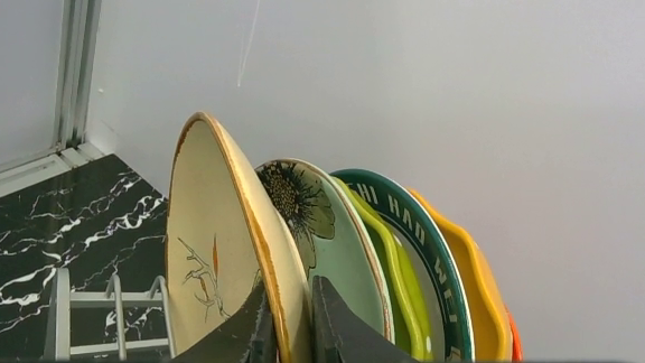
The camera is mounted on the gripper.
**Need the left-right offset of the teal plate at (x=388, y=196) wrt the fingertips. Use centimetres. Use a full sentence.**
Laterally, the teal plate at (x=388, y=196) lies away from the gripper tips by 5.1 centimetres right.

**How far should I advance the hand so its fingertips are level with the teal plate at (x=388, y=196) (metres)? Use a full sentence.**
Looking down the gripper's axis, the fingertips are behind the teal plate at (x=388, y=196) by 0.086 metres.

